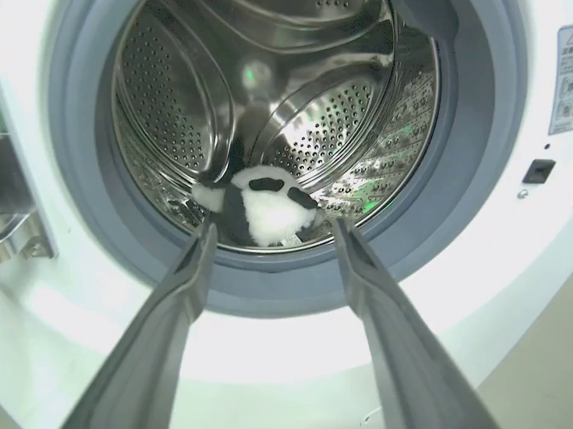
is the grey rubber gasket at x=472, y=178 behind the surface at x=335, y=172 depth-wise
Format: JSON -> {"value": false}
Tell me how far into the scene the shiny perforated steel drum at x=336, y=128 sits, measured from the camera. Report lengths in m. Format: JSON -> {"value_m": 0.631}
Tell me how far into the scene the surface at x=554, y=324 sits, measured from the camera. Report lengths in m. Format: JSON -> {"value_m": 0.752}
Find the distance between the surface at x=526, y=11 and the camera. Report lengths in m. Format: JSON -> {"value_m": 0.206}
